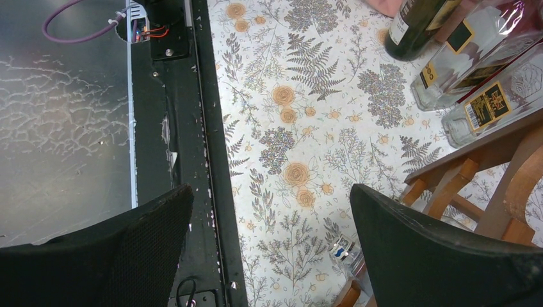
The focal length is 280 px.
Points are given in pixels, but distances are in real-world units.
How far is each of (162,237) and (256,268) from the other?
1.107ft

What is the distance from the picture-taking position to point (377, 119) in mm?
485

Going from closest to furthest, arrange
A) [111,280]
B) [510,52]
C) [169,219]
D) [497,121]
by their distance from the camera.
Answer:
[111,280]
[169,219]
[510,52]
[497,121]

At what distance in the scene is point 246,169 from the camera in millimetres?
461

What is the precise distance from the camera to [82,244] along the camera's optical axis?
0.228ft

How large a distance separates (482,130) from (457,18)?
194 millimetres

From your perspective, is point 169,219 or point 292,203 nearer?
point 169,219

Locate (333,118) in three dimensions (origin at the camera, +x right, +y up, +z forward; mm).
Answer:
(105, 68, 486)

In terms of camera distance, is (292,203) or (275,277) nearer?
(275,277)

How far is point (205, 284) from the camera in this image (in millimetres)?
410

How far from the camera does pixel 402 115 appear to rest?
486 millimetres

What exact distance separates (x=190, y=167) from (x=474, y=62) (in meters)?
0.437

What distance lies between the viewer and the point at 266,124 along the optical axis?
48.4cm

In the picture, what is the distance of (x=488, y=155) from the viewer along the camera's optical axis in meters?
0.282

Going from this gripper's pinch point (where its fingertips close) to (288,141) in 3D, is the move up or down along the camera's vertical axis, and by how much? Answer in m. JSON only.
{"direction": "up", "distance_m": 0.044}

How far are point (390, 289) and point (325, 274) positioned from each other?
1.111 ft

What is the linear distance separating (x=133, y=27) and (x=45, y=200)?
1.171 ft

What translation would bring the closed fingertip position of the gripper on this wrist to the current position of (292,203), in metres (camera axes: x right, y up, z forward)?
(0.031, -0.056, 0.296)

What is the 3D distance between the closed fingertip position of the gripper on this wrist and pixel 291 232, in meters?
0.301

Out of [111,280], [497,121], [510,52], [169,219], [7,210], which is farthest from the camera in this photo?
[7,210]

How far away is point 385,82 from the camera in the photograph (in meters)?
0.505

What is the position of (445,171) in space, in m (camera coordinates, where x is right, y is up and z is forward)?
(0.219, -0.019, 0.350)

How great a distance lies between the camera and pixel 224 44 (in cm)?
53.4

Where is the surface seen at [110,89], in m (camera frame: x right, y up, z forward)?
(-0.302, 0.123, 0.506)

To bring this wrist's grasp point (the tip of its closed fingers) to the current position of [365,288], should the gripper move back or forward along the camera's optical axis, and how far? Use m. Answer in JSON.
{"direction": "forward", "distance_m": 0.178}

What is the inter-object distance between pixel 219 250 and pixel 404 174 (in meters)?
0.321

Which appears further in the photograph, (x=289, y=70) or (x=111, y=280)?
(x=289, y=70)
